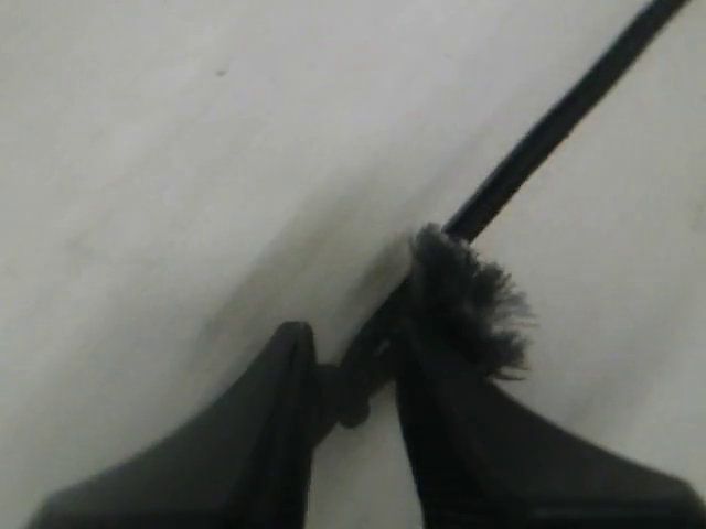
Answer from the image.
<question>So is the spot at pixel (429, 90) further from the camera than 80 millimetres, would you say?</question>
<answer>Yes</answer>
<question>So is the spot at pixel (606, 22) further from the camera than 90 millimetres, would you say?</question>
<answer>Yes</answer>
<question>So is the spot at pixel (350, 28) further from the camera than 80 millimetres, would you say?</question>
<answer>Yes</answer>
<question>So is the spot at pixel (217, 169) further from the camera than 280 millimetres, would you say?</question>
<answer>No</answer>
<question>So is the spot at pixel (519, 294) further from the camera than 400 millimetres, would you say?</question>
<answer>No</answer>
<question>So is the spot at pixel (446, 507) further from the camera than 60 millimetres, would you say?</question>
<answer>Yes</answer>
